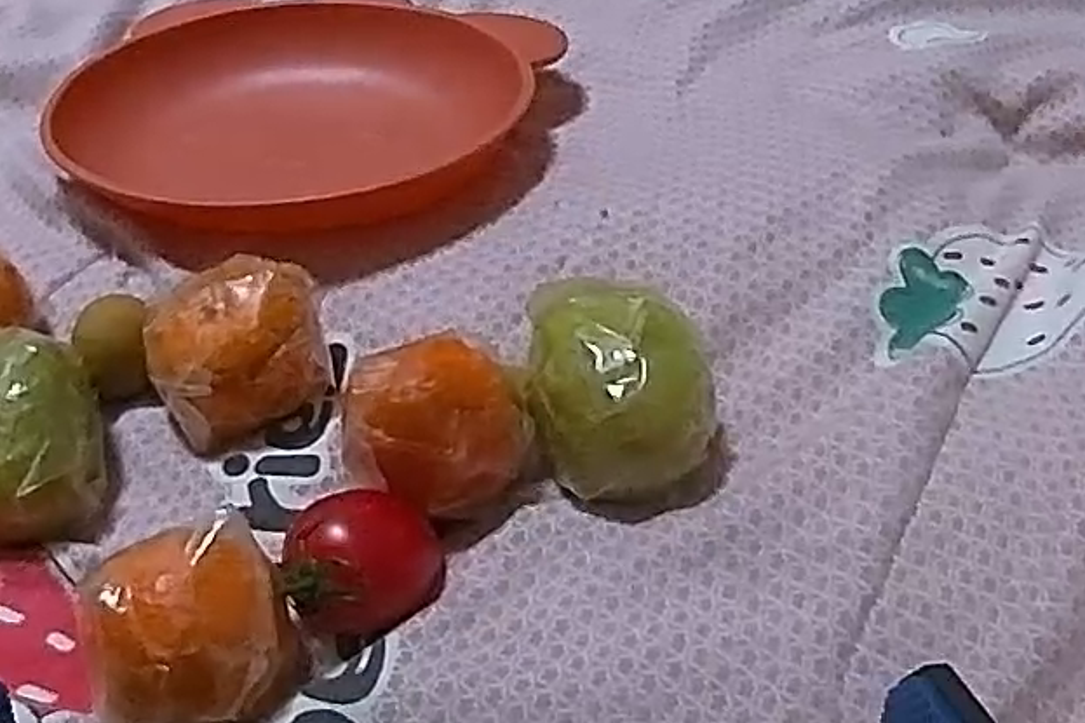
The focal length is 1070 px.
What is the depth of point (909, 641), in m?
0.18
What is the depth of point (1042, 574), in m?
0.18
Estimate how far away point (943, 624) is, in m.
0.18
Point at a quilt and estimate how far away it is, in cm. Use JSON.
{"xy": [984, 453], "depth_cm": 20.7}
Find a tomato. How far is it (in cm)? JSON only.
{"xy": [366, 561], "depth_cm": 20.0}
